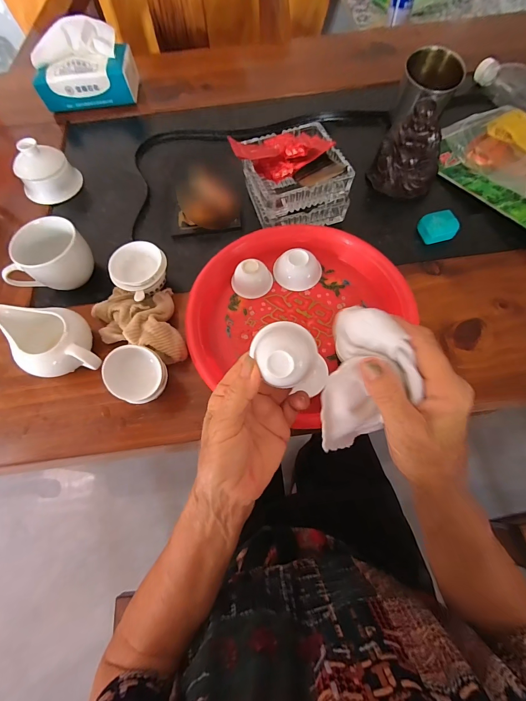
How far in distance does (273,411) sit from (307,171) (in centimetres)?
32.6

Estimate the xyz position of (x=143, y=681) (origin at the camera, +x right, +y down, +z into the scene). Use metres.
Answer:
(-0.091, 0.252, 0.242)

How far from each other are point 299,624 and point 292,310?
0.31 meters

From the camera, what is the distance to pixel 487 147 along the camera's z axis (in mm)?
483

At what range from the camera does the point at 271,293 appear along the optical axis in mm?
406

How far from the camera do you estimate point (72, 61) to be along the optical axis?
533 millimetres

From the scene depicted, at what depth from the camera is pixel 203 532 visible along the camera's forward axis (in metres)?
0.25

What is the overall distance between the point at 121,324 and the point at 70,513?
91.8 cm

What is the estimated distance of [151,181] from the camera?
510 mm

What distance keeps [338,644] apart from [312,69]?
83.8 cm

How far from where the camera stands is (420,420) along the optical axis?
21.2cm

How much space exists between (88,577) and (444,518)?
3.574ft

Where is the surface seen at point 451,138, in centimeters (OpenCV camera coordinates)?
(28.7, -32.3, 48.4)

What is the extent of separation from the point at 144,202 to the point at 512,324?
1.735 ft

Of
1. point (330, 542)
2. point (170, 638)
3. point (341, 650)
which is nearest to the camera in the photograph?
point (341, 650)

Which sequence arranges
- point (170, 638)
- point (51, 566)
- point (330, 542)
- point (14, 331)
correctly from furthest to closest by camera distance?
point (51, 566) > point (330, 542) > point (14, 331) > point (170, 638)

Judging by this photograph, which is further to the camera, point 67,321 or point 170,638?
point 67,321

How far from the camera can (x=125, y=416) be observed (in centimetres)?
35.1

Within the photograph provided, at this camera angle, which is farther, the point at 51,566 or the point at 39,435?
the point at 51,566

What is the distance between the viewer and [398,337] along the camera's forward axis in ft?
0.71

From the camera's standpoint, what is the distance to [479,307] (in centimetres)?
38.8

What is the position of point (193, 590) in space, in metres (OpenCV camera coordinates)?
(-0.056, 0.195, 0.259)

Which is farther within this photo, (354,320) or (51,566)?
(51,566)
